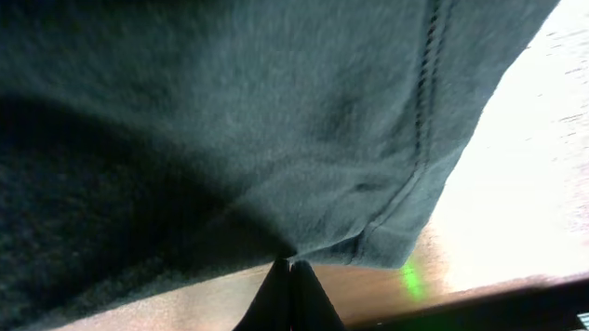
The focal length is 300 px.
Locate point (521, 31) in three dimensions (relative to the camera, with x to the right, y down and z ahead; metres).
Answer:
(0.052, -0.031, 0.069)

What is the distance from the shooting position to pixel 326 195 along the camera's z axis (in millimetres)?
98

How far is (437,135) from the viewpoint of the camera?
0.085 metres

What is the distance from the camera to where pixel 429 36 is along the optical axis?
6.6cm

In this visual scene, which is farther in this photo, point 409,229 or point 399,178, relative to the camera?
point 409,229

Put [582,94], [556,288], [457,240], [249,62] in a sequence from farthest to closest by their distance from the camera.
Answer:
[556,288] > [457,240] > [582,94] > [249,62]

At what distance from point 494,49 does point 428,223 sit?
8.5cm

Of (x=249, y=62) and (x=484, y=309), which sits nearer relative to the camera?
(x=249, y=62)

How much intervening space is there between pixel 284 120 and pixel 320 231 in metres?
0.048

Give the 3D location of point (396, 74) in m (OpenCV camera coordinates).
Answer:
(0.024, -0.021, 0.071)

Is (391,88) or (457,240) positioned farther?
(457,240)

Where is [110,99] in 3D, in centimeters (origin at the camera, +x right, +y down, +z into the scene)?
(-4.2, -1.5, 6.7)

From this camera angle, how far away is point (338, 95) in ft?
0.243

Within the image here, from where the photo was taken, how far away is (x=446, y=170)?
0.098 metres

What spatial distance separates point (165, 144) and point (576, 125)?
13.0cm

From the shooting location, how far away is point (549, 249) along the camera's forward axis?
170mm

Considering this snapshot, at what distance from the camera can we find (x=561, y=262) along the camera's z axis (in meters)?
0.186

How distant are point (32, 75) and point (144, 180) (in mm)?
36

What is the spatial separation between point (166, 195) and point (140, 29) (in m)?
0.051

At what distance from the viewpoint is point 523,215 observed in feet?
0.457

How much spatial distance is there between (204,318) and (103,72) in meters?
0.178

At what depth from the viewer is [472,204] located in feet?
0.421

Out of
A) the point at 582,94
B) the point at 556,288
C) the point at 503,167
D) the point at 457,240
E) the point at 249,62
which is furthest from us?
the point at 556,288
